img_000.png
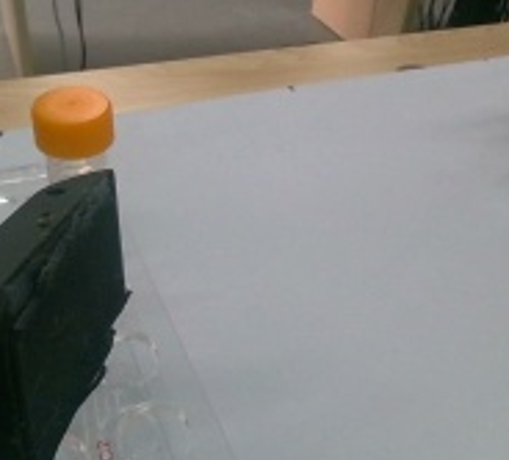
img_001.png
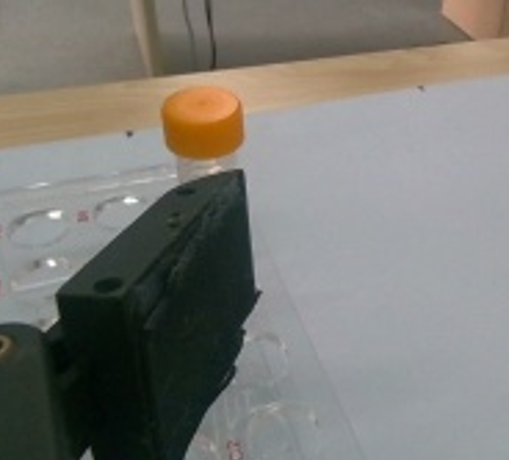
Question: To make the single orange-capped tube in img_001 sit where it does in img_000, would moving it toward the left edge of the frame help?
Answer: yes

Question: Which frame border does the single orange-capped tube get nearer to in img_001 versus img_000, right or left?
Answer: right

